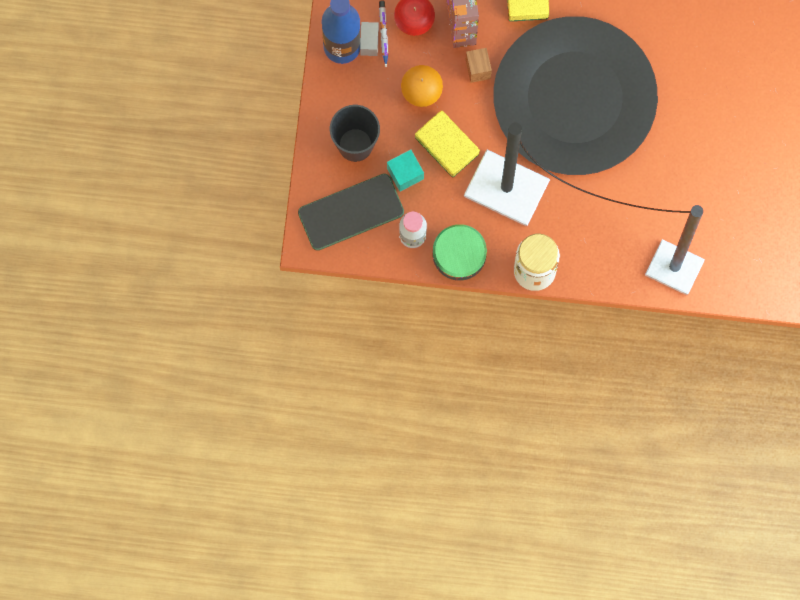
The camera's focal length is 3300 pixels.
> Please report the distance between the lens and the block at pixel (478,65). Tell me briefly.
About 5.22 m.
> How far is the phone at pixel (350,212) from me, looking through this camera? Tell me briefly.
Depth: 5.21 m.
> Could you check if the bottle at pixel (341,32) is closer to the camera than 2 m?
No
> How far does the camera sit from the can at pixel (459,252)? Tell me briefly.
Looks like 5.17 m.
